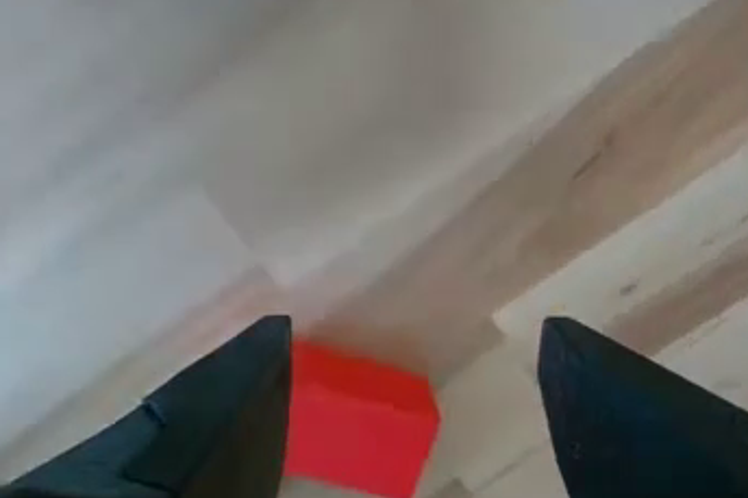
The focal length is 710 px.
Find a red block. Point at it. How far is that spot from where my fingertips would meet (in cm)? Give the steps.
Where the fingertips would meet: pixel (428, 354), depth ≈ 11.0 cm
Red block: pixel (359, 420), depth ≈ 20.4 cm
Forward = object depth − fingertip depth = 20.4 − 11.0 = 9.4 cm
Right of the fingertips ≈ -1.1 cm
Down from the fingertips ≈ 3.6 cm
Straight-line distance = √(forward² + right² + down²) = √(9.4² + (-1.1)² + 3.6²) = 10.1 cm
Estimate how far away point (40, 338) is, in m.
0.225
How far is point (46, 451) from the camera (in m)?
0.236
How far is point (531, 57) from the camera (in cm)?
20.5
